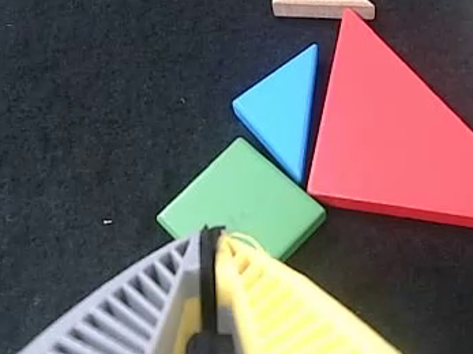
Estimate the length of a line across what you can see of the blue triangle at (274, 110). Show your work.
Real span: about 2.4 cm
Edge pixels: (232, 107), (312, 114)
Apparent span = sqrt((312 - 232)^2 + (114 - 107)^2) = 80 px
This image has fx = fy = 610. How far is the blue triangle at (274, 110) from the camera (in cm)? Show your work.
Distance from the camera = focal length * real span / apparent span = 610 * 2.4 / 80 = 18.3 cm
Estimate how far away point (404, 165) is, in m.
0.166
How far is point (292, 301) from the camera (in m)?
0.110
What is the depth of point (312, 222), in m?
0.164
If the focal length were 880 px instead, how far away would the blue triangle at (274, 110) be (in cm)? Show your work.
Distance from the camera = focal length * real span / apparent span = 880 * 2.4 / 80 = 26.4 cm
